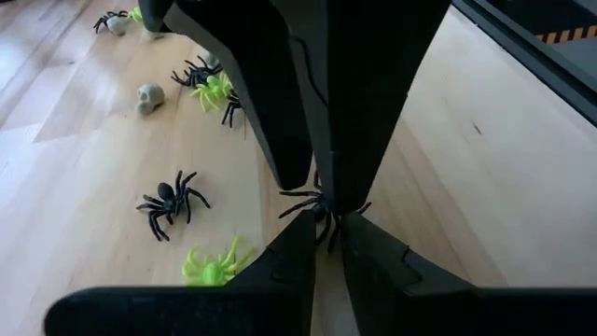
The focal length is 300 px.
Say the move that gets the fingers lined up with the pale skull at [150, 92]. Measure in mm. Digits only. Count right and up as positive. (-96, +39)
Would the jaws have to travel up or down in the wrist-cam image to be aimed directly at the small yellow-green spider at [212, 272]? down
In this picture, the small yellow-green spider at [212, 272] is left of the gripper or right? left
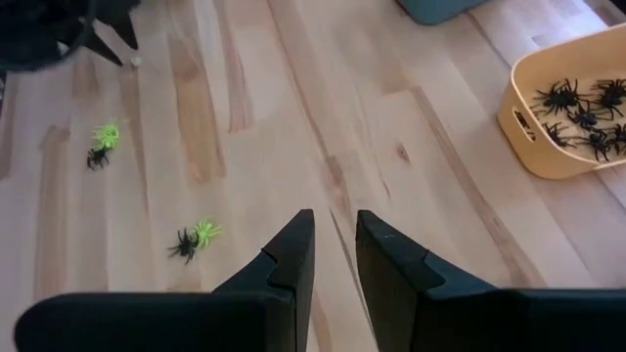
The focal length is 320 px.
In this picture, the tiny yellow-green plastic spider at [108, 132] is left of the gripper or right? left
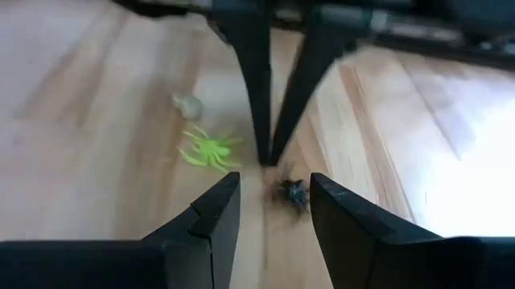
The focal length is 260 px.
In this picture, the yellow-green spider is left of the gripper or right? left
